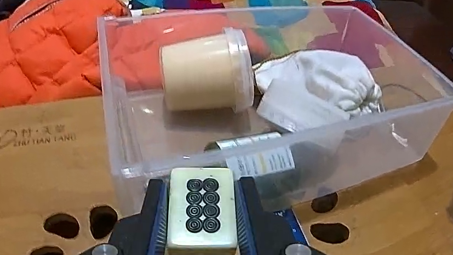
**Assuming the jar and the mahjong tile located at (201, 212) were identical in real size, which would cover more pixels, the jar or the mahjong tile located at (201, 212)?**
the mahjong tile

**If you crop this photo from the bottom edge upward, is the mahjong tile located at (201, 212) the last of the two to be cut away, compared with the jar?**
no

